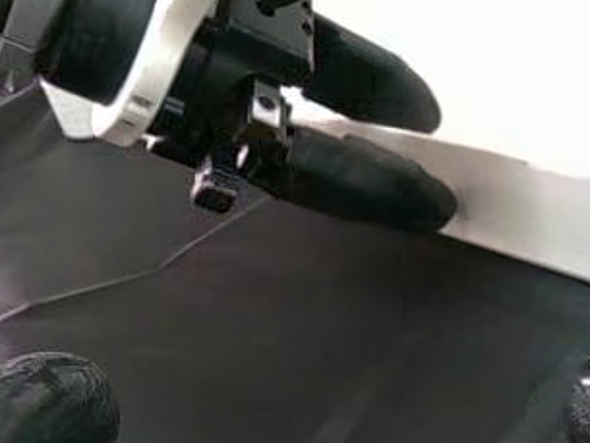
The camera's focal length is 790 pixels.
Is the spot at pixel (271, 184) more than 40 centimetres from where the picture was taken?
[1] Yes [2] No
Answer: [2]
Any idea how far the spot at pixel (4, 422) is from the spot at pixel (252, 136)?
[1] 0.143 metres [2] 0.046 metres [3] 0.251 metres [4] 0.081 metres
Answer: [1]
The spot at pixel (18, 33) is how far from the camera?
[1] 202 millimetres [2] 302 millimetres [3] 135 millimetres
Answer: [1]
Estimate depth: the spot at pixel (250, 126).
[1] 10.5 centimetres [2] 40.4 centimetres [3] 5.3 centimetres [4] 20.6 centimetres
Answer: [4]
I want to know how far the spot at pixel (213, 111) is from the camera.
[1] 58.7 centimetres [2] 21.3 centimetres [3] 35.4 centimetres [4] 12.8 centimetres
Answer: [2]
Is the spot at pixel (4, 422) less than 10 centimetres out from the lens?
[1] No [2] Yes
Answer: [2]
